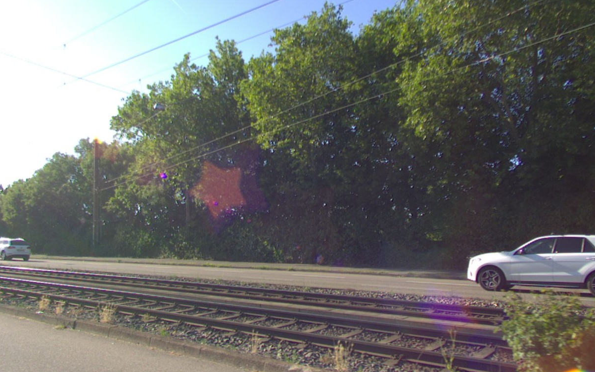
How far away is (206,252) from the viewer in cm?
3681

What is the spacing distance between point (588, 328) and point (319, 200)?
75.9ft

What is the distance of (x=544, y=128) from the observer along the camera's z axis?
913 inches

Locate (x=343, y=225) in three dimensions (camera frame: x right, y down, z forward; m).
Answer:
(2.78, 2.39, 30.44)

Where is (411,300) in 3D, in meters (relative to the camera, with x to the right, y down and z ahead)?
(2.65, 2.61, 11.59)

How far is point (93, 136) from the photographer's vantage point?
47.0m

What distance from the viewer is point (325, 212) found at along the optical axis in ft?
102

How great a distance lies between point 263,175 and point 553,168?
17.7 metres

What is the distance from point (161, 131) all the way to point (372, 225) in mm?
18274

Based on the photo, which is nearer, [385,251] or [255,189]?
[385,251]

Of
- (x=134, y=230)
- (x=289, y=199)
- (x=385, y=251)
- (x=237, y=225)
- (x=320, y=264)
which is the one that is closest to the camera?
(x=385, y=251)

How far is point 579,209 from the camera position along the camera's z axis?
23028 mm

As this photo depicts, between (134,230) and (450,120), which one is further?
(134,230)

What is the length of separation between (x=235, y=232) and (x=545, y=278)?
2402cm

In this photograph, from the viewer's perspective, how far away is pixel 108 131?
3641 cm

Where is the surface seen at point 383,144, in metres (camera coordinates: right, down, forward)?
(4.70, -2.19, 27.93)

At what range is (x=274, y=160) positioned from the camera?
33938 millimetres

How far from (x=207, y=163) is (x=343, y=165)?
11.1 meters

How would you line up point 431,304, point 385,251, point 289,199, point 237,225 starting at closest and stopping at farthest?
point 431,304, point 385,251, point 289,199, point 237,225

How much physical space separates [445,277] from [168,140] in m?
21.2

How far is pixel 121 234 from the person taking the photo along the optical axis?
143ft

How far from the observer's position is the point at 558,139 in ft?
72.0

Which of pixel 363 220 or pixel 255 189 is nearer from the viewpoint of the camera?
pixel 363 220
